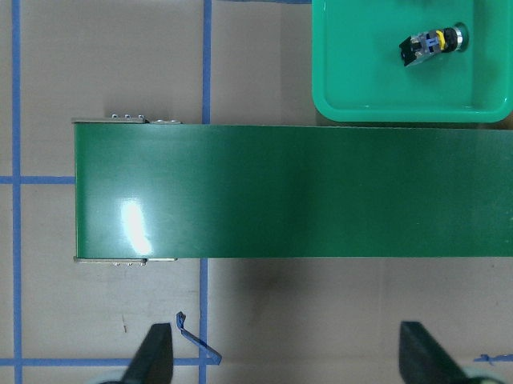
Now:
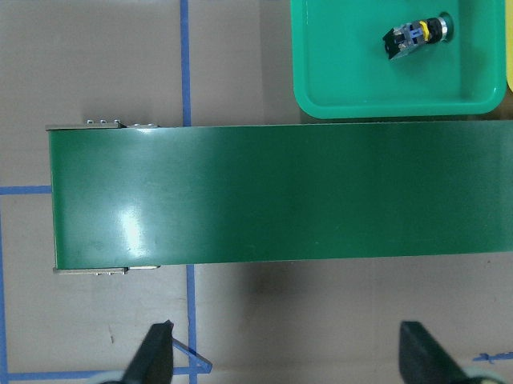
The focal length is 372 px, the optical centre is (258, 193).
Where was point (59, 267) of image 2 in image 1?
[79, 256]
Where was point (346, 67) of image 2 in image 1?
[362, 72]
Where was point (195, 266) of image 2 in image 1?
[208, 260]
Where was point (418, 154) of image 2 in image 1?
[431, 159]
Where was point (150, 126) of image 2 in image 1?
[172, 122]
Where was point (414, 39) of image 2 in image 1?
[430, 48]
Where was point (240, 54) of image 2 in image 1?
[260, 56]
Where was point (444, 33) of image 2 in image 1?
[459, 42]
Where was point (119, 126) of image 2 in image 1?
[143, 121]
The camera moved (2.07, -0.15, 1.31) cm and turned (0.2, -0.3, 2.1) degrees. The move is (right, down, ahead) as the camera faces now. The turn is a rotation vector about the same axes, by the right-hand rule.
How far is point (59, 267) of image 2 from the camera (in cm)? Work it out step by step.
Same point in image 1: (79, 256)
Lens distortion: small
With the camera's turn undone = (79, 256) rotated by (-0.2, 0.3, -2.1) degrees = (84, 264)
Disparity in x = 84 - 59 = 25 px
Pixels from centre = 84 - 258 = -174 px
Depth = (focal length × move right - pixels from centre × move ahead) / disparity = (372 × 2.07 - (-174) × 1.31) / 25 = (770.04 - (-227.94)) / 25 = 997.98 / 25 = 39.9 cm
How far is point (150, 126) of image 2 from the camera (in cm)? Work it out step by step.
Same point in image 1: (172, 122)
Lens distortion: small
With the camera's turn undone = (172, 122) rotated by (-0.2, 0.3, -2.1) degrees = (172, 127)
Disparity in x = 172 - 150 = 22 px
Pixels from centre = 172 - 258 = -86 px
Depth = (focal length × move right - pixels from centre × move ahead) / disparity = (372 × 2.07 - (-86) × 1.31) / 22 = (770.04 - (-112.66)) / 22 = 882.7 / 22 = 40.1 cm
